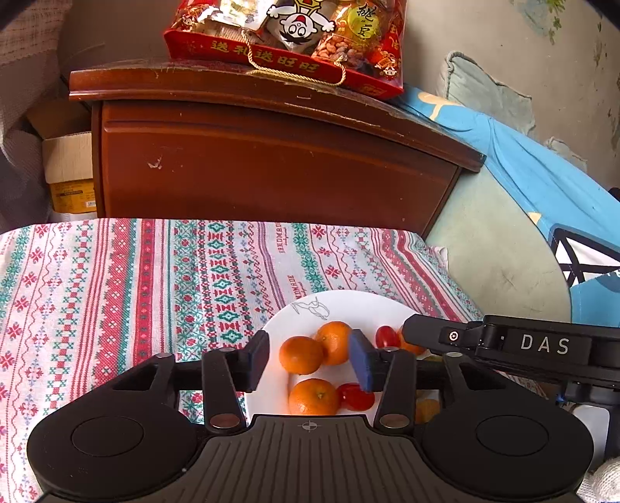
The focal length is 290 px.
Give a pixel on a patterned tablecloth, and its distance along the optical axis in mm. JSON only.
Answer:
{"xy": [116, 290], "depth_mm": 204}

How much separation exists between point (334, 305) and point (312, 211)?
129mm

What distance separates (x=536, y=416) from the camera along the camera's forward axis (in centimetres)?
5.0

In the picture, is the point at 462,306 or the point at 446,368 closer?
the point at 446,368

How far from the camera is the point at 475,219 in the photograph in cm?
35.4

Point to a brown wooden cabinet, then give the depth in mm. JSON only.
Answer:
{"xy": [271, 163], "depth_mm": 277}

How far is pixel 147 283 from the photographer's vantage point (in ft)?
0.718

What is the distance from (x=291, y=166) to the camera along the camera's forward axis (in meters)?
0.287

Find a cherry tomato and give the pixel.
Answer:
(356, 395)

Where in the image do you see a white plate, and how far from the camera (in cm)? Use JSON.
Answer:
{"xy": [364, 305], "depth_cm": 26.4}

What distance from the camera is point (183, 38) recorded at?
302mm

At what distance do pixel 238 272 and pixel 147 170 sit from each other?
14.0 cm

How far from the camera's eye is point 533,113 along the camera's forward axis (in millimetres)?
645

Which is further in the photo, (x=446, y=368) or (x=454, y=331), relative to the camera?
(x=454, y=331)

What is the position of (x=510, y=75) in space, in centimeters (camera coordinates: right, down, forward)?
(64.2, -62.0, 60.9)

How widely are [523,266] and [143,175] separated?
43.4 cm

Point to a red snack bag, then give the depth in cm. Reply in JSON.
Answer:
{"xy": [294, 42], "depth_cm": 34.0}

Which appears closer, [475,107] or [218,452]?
[218,452]

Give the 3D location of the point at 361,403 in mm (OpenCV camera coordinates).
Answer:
(34, 93, 179)

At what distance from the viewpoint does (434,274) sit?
35.5 cm

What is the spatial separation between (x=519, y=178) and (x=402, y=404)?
0.348 m

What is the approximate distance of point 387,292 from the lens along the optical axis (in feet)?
1.018
